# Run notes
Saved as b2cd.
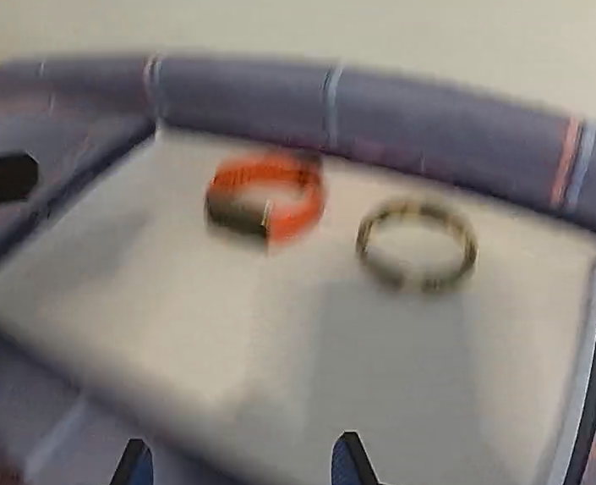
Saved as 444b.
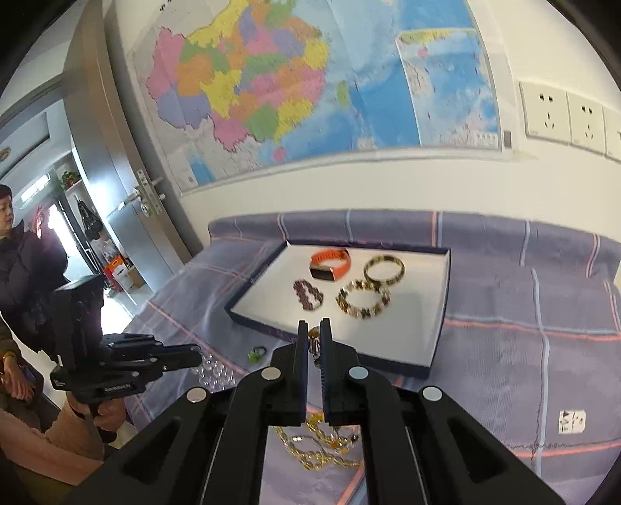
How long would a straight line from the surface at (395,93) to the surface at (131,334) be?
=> 0.486 m
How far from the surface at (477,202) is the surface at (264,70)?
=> 0.442 m
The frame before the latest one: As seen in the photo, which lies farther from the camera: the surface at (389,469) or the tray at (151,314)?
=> the tray at (151,314)
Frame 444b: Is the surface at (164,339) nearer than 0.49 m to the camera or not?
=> yes
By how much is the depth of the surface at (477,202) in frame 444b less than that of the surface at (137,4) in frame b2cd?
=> 0.104 m
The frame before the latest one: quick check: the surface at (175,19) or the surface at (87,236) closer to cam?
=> the surface at (87,236)
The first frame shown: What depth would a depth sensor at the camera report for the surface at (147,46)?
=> 0.437 m
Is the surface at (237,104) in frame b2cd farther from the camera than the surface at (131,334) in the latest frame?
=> yes
